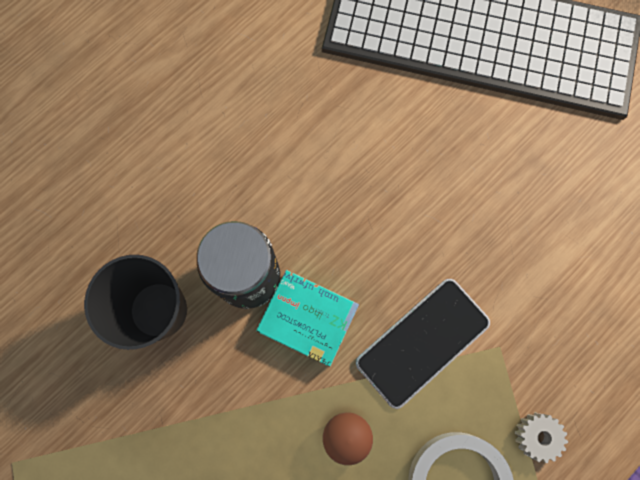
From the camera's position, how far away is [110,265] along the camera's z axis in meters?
0.584

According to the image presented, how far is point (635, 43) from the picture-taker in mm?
727

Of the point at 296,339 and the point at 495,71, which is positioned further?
the point at 495,71

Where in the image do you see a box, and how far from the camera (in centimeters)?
[307,318], 65.0 centimeters

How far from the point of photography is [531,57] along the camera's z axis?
719mm

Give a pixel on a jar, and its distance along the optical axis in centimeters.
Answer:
(238, 264), 55.7 centimeters

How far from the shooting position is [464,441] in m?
0.629

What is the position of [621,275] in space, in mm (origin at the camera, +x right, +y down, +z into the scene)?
(332, 39, 689)

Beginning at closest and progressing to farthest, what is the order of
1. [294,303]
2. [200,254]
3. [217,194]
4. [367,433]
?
[200,254], [367,433], [294,303], [217,194]

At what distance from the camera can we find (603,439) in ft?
2.151

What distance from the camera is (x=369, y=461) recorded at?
0.647 meters

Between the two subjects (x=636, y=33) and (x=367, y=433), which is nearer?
(x=367, y=433)

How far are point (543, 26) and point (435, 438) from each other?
48.1 centimetres

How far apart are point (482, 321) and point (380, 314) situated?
10.9 centimetres

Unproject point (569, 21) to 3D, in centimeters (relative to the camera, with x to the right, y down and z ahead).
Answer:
(29.2, -25.6, 73.2)

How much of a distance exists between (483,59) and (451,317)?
0.980ft

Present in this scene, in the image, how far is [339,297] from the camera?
0.654m

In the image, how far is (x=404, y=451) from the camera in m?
0.649

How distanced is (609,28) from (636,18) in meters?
0.038
